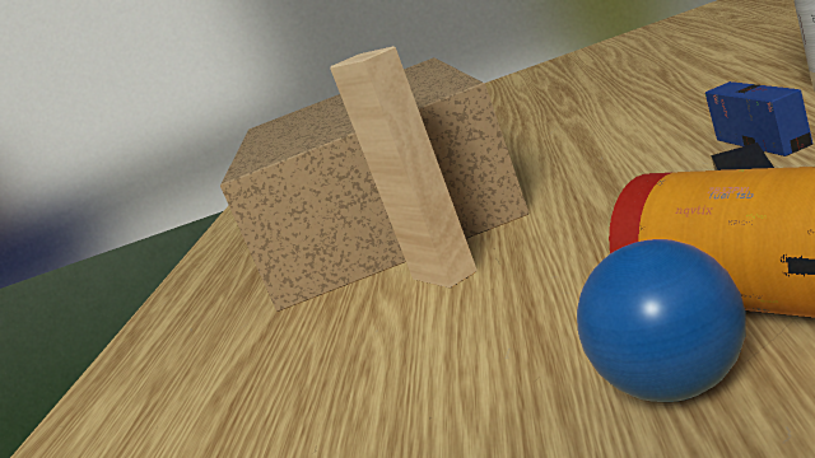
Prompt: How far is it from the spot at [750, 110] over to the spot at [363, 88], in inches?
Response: 8.9 inches

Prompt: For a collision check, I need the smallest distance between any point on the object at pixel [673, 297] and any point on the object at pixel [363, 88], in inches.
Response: 6.0 inches

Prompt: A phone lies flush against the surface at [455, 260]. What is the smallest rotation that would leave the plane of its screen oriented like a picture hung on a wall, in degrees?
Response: 0°

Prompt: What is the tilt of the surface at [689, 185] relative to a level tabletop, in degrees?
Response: 12°

